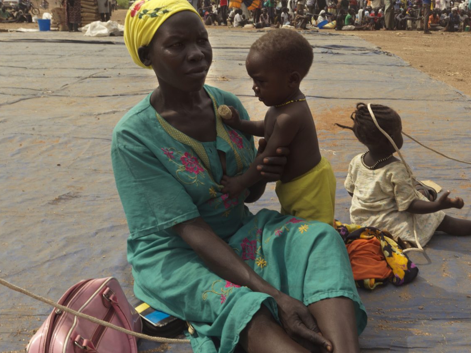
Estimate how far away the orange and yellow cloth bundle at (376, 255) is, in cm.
188.4
